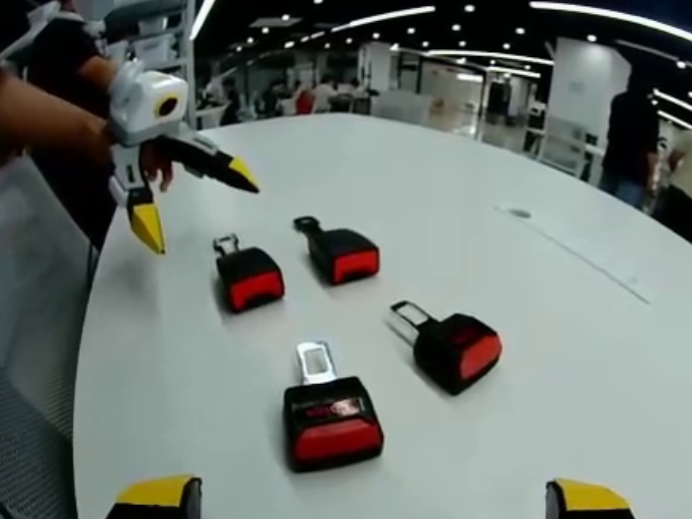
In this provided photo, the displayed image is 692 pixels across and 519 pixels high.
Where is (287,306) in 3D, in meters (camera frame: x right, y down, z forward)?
(-0.050, 0.039, 0.283)

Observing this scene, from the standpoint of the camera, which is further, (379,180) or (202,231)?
(379,180)

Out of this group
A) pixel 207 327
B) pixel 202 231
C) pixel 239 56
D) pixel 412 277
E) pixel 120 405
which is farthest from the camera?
pixel 239 56

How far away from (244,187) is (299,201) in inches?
6.68

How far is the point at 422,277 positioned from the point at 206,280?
21.5 cm

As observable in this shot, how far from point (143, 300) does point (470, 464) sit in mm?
316

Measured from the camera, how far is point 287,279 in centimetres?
31.8

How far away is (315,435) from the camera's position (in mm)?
153

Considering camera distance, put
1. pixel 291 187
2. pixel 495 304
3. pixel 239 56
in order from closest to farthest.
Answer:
pixel 495 304 → pixel 291 187 → pixel 239 56

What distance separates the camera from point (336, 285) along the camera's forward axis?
30.9 centimetres

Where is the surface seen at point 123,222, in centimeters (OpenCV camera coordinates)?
(-37.9, -8.1, 48.7)

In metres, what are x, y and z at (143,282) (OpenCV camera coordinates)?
(-0.219, 0.016, 0.320)

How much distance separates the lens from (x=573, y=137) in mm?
2526

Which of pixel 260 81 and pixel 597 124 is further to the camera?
pixel 260 81

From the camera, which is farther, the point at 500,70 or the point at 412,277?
the point at 500,70

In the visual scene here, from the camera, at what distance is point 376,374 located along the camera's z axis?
218 mm

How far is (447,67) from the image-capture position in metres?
5.13

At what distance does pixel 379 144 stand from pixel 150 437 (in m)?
0.92

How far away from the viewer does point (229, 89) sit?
522.2 centimetres

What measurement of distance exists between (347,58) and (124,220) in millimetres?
6394

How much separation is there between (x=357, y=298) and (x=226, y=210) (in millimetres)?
289

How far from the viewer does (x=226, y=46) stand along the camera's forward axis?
5.11 meters

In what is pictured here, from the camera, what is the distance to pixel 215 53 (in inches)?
200.55
